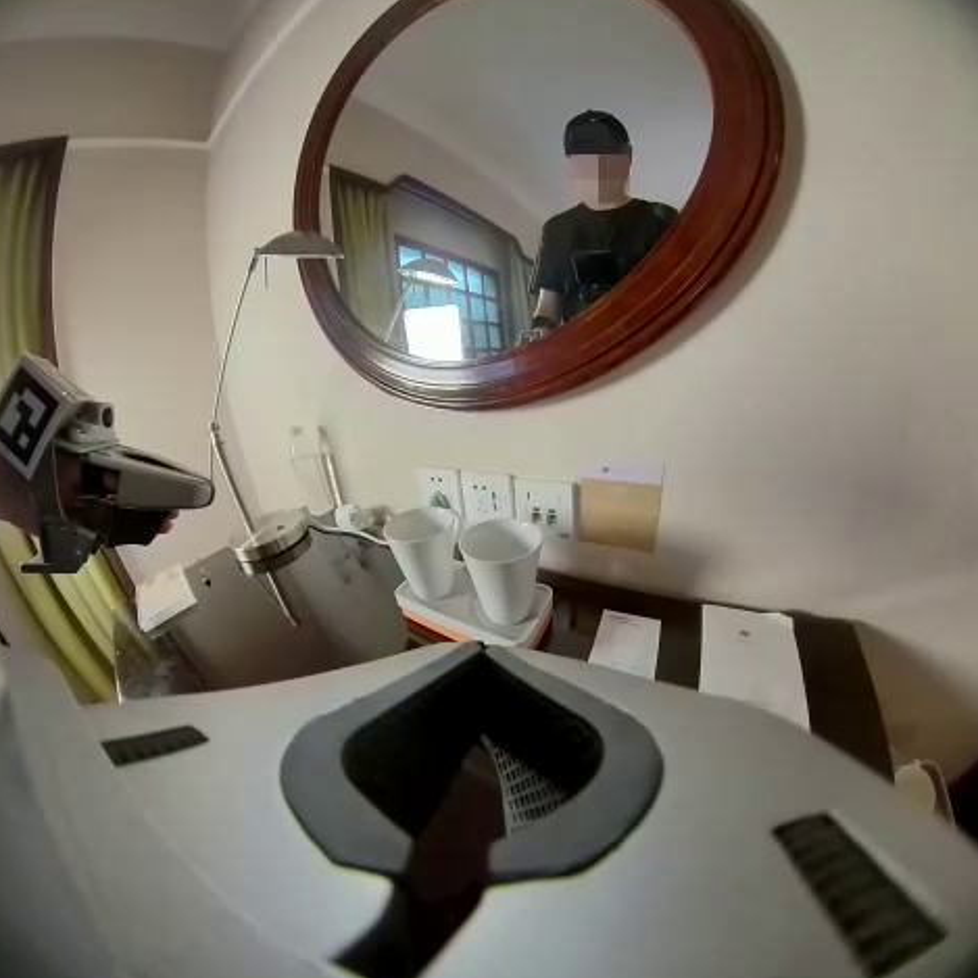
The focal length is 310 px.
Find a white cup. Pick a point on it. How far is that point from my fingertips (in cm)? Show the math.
Where the fingertips would meet: pixel (461, 627), depth ≈ 10.7 cm
White cup: pixel (499, 551), depth ≈ 34.4 cm
Forward = object depth - fingertip depth = 34.4 - 10.7 = 23.7 cm
Right of the fingertips ≈ 2.7 cm
Down from the fingertips ≈ 2.7 cm
Total distance = sqrt(forward^2 + right^2 + down^2) = sqrt(23.7^2 + 2.7^2 + 2.7^2) = 24.0 cm
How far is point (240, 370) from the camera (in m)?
0.884
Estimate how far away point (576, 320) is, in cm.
30.8
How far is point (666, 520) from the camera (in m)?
0.346
